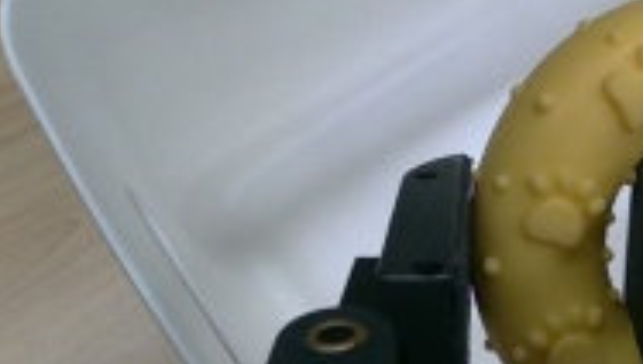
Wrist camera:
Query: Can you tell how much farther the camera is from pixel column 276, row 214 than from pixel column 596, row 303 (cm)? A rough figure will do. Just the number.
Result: 22
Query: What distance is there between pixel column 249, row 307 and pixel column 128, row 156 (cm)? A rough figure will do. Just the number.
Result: 8
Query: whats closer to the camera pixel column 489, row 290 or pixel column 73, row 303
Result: pixel column 489, row 290
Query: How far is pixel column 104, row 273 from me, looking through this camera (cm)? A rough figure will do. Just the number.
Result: 32
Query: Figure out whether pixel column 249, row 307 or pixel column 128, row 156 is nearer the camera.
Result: pixel column 128, row 156
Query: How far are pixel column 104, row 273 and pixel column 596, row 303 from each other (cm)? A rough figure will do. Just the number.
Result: 25
